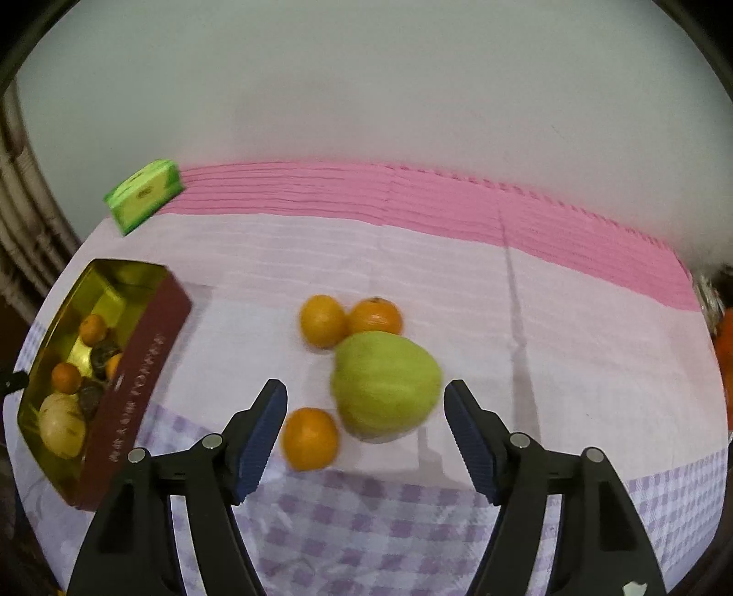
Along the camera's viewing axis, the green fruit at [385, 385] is 13.7 cm out.
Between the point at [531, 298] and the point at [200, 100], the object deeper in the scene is the point at [200, 100].
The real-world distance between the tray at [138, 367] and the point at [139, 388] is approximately 1.8 cm.
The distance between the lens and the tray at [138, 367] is 16.6 cm.
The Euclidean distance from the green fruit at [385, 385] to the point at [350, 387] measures 1.8 cm.
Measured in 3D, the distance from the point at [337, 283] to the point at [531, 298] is 18.7 cm.
